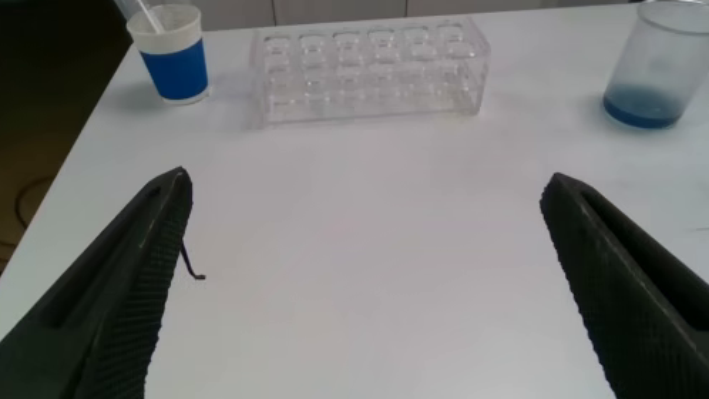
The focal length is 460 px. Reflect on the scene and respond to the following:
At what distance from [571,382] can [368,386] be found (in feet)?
0.423

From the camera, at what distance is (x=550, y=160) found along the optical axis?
1.467 ft

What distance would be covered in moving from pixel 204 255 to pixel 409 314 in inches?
6.63

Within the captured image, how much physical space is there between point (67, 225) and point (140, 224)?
0.363m

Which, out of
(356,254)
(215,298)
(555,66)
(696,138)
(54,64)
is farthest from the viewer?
(54,64)

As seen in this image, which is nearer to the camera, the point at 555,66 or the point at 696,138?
the point at 696,138

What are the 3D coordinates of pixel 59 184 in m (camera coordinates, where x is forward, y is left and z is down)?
(0.423, 0.285, -0.014)

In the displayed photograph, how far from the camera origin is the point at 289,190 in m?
0.419

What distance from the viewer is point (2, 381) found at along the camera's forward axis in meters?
0.060

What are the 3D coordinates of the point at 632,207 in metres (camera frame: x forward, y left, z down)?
(0.404, -0.235, 0.007)

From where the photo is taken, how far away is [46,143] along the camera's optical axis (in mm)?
1683

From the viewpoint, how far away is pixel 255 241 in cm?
37.7

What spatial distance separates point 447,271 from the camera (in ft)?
1.172

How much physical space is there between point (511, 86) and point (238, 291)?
0.384m

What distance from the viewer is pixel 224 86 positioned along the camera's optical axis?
545 millimetres

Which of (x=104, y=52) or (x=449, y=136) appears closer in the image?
(x=449, y=136)

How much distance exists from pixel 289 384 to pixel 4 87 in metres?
2.355

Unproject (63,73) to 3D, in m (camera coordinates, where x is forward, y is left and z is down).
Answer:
(2.033, 1.349, -0.584)

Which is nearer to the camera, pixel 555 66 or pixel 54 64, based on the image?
pixel 555 66

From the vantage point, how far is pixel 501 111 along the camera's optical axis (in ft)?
1.649

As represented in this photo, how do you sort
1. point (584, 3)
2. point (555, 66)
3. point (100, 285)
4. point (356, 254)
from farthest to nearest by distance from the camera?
1. point (584, 3)
2. point (555, 66)
3. point (356, 254)
4. point (100, 285)

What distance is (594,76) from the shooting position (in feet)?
1.800

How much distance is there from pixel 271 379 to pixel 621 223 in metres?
0.254
